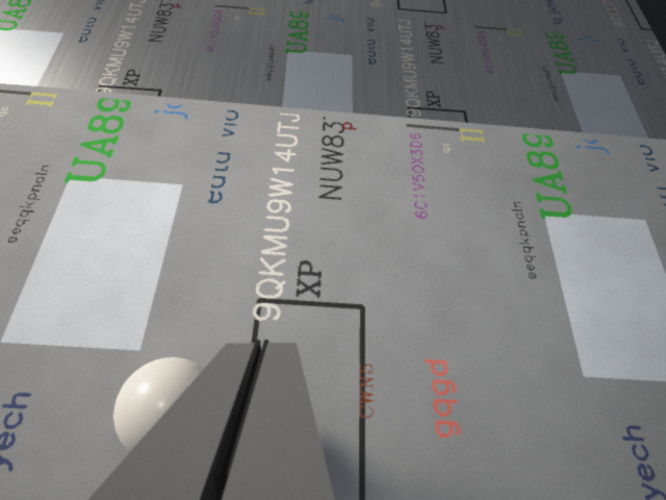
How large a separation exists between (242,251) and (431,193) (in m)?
0.09

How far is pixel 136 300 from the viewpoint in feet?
0.50

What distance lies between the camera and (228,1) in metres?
0.24

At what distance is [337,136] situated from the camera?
0.654ft

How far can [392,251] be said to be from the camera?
17.2 cm

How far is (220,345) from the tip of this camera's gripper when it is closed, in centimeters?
4.7

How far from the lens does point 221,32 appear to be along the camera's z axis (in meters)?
0.23

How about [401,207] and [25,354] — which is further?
[401,207]

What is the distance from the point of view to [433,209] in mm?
184

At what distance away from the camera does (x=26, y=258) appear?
6.18 inches

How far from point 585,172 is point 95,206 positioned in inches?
9.14

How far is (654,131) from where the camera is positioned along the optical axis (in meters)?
0.22

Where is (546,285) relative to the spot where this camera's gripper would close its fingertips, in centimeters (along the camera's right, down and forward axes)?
(10.9, -1.6, 6.3)

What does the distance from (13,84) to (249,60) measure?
0.389 feet

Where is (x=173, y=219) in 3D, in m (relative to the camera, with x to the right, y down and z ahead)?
(-0.069, -0.013, 0.171)

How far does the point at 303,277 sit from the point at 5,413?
11.1cm

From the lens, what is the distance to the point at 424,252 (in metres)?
0.17

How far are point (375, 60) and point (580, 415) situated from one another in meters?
0.20

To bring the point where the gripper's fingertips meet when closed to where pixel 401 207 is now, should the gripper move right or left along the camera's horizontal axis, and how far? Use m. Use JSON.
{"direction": "right", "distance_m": 0.050}

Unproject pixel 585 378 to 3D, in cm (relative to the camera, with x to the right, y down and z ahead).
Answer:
(9.7, 4.9, 15.4)

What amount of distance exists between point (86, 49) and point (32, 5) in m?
0.05

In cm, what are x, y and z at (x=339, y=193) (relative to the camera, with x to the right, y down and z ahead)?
(0.3, -2.6, 18.4)

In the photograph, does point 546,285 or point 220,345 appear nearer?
point 220,345
